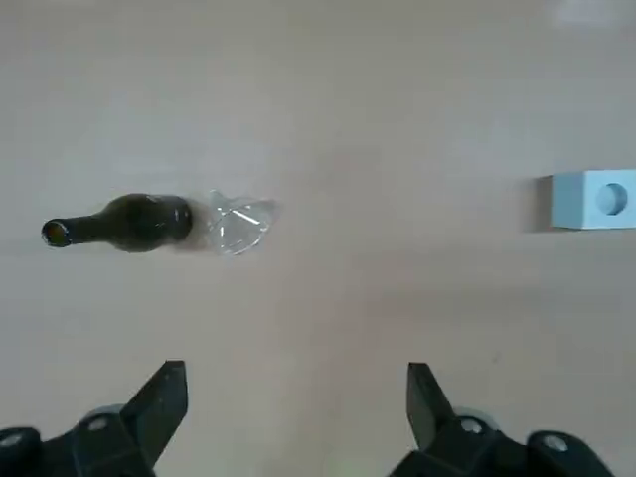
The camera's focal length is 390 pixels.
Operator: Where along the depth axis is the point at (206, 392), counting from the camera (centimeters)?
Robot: 70.2 cm
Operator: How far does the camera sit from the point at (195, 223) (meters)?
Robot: 0.671 m
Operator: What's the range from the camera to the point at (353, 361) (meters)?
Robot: 0.697 m
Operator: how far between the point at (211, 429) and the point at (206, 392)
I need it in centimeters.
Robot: 7.4 cm
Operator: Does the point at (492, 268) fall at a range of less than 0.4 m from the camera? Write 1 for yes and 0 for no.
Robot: 0
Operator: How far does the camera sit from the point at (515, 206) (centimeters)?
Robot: 67.0 cm
